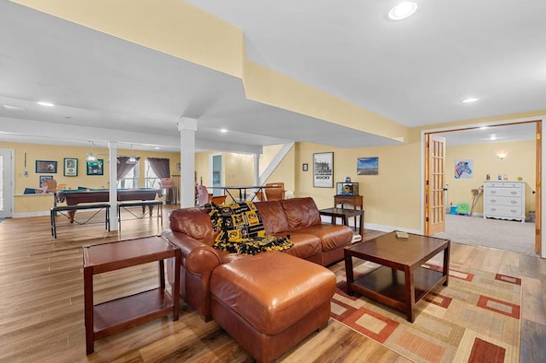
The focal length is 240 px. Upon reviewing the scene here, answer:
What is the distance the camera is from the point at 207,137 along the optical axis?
264 inches

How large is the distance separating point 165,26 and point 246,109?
54.4 inches

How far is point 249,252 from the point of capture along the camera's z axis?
240 centimetres

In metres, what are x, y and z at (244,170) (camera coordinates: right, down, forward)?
(-1.21, -0.48, 10.44)

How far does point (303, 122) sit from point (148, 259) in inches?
98.7

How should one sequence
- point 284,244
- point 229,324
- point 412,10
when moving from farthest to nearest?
point 284,244
point 229,324
point 412,10

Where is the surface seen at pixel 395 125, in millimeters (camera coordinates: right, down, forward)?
(2459, -1123, 4683)

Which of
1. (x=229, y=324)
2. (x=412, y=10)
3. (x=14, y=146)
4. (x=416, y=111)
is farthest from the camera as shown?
(x=14, y=146)

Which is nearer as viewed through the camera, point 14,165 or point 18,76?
point 18,76

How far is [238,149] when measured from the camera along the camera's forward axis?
25.3 feet

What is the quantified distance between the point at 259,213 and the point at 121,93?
197cm

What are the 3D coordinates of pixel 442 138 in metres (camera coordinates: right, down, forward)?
(3.85, -0.98, 5.28)

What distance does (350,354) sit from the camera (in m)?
1.66

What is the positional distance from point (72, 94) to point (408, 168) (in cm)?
564

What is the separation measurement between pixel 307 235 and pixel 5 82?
3209 mm

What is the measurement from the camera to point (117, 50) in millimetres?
1442

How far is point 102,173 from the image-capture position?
8979 mm

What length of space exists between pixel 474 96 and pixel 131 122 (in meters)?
5.71

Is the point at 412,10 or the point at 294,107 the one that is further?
the point at 294,107

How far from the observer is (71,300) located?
243cm

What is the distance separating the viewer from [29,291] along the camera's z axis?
8.57 feet

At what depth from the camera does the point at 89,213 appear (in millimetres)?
8089

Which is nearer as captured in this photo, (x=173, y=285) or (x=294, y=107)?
(x=173, y=285)
